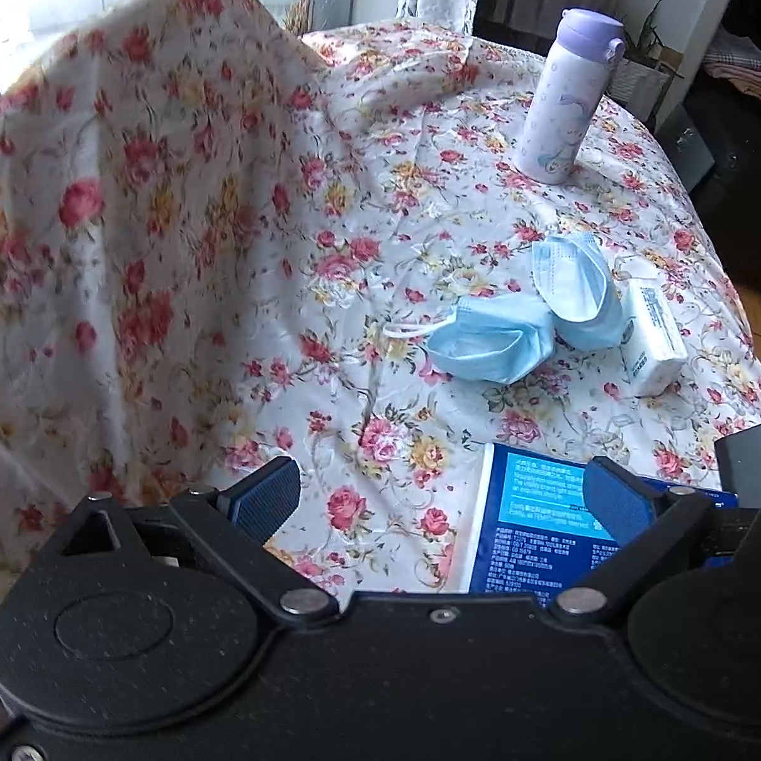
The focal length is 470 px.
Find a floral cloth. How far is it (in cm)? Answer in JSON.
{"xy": [187, 225], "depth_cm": 24.1}
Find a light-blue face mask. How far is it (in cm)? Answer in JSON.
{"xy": [498, 338], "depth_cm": 27.5}
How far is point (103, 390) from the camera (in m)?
0.172
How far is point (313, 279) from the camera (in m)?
0.339
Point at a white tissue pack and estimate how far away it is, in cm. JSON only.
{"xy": [652, 344], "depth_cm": 29.6}
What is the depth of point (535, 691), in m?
0.045
